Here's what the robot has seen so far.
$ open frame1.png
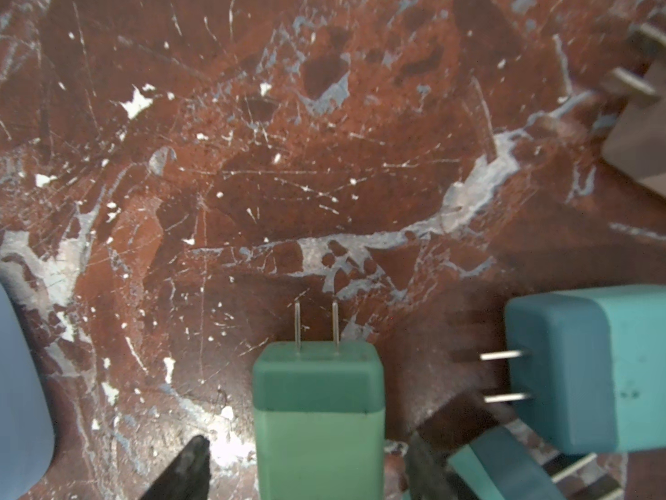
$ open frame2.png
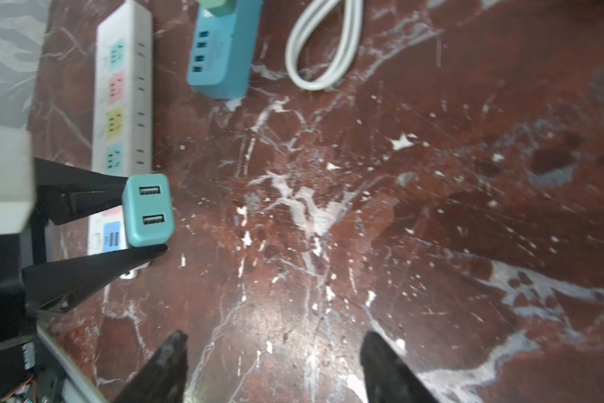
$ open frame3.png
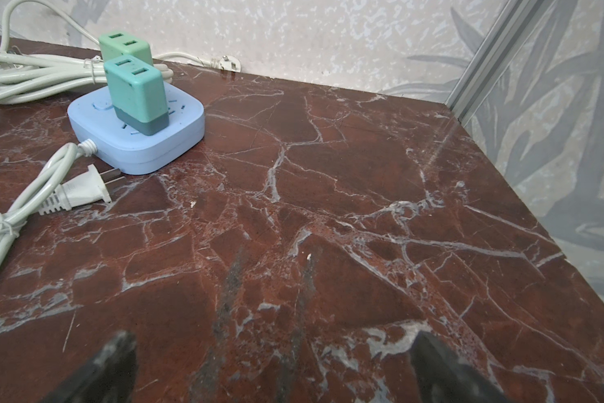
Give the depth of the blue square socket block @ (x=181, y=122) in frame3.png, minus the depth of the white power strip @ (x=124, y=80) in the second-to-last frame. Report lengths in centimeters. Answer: -7.3 centimeters
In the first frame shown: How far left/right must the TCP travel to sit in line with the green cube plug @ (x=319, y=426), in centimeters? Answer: right: 0.6 centimeters
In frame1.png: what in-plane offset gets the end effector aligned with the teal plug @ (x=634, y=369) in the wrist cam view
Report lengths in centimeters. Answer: right: 9.0 centimeters, then up: 2.9 centimeters
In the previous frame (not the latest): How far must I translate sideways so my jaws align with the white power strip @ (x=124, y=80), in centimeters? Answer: left: 16.5 centimeters
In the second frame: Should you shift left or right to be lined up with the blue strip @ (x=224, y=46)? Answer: left
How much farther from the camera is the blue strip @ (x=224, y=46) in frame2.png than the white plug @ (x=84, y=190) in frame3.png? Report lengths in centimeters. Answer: 4.0 centimeters
